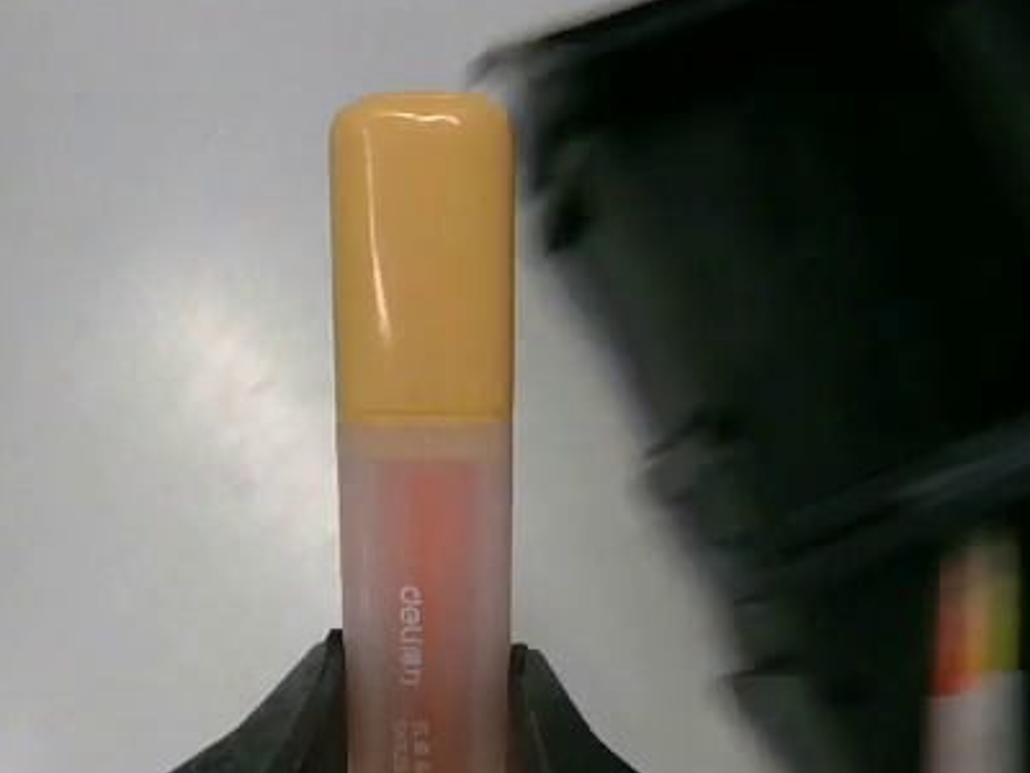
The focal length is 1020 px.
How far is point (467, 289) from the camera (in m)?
0.13
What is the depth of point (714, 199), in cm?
35.5
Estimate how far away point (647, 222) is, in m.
0.35
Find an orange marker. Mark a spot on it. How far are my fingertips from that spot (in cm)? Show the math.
Where the fingertips would meet: at (428, 669), depth ≈ 14.9 cm
Orange marker: at (421, 161), depth ≈ 13.1 cm
Forward = object depth - fingertip depth = 13.1 - 14.9 = -1.8 cm
Right of the fingertips ≈ 0.0 cm
Down from the fingertips ≈ -6.8 cm
Total distance = √(forward² + right² + down²) = √((-1.8)² + 0.0² + (-6.8)²) = 7.0 cm
